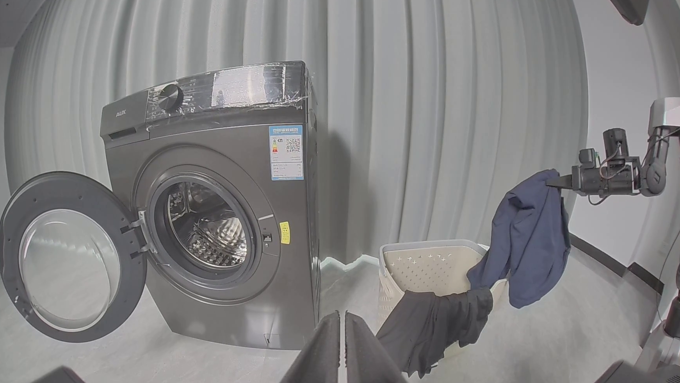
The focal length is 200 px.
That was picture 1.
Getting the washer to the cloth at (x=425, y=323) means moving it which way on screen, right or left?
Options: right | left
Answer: right
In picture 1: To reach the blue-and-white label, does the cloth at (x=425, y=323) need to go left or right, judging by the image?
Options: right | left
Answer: left
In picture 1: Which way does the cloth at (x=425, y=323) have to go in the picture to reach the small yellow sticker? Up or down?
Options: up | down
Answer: up
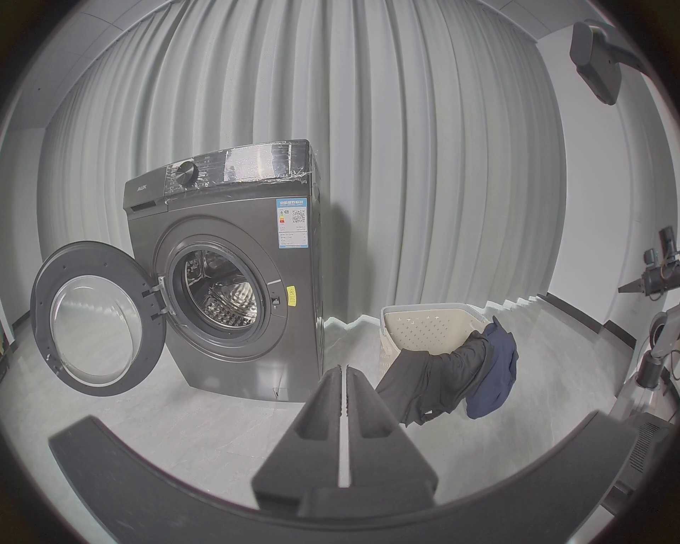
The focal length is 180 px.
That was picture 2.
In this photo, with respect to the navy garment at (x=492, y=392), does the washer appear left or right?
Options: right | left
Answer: left
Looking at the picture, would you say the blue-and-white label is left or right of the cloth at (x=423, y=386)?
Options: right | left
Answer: left
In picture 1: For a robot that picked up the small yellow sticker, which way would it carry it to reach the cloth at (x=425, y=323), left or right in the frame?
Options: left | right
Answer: right
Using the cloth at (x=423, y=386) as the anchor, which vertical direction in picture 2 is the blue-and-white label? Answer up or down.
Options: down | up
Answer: up
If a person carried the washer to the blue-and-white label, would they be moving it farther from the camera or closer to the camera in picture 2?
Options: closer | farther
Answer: closer
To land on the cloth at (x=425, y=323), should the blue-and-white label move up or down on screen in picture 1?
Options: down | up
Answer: down
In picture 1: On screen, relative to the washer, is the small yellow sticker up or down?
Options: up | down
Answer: down
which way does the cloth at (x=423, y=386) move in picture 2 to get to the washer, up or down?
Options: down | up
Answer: up
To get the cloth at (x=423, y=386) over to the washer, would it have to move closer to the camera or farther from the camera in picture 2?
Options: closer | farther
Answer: farther
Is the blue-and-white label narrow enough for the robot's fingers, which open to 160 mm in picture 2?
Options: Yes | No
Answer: Yes
